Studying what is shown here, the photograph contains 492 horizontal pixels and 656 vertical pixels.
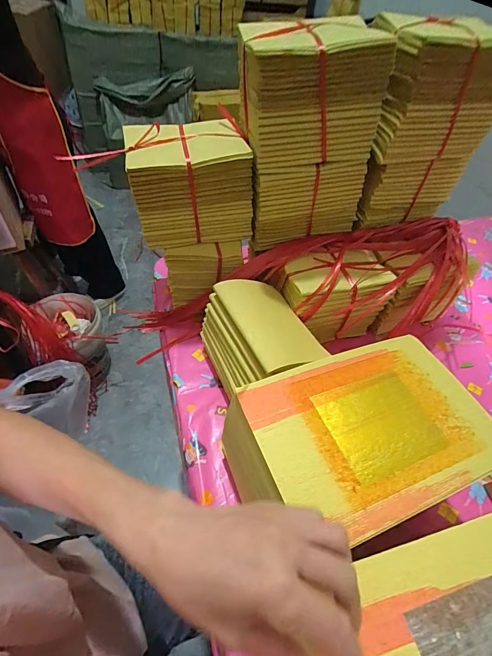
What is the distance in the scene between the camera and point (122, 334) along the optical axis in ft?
4.927

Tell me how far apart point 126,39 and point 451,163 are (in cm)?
239.1

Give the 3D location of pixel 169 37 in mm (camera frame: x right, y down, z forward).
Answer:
(-444, -1691, 2030)

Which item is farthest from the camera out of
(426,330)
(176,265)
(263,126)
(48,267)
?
(48,267)

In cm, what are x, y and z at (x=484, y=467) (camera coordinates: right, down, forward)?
(21.6, 12.6, 31.6)

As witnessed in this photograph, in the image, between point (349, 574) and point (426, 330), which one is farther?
point (426, 330)

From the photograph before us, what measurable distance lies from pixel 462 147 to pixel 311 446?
0.480 meters

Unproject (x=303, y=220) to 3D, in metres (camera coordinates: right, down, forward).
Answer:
(0.087, -0.162, 0.528)

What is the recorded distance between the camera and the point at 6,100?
1.035 meters

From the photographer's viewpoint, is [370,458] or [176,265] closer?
[370,458]

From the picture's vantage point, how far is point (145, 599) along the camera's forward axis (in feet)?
1.598

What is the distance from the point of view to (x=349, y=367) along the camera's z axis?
37.5cm

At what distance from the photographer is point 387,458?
0.312 m

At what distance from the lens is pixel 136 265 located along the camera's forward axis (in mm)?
1812

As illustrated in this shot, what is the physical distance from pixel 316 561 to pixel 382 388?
0.198 m

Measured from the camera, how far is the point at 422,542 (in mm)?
282

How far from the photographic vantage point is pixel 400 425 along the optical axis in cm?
33.4

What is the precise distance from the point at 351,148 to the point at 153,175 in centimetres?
26.3

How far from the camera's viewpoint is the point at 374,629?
244mm

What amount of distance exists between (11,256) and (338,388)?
1.430 metres

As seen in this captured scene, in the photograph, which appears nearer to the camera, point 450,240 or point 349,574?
point 349,574

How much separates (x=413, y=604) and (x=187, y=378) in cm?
37.3

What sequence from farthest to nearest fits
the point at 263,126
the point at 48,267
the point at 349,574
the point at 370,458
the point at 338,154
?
the point at 48,267, the point at 338,154, the point at 263,126, the point at 370,458, the point at 349,574
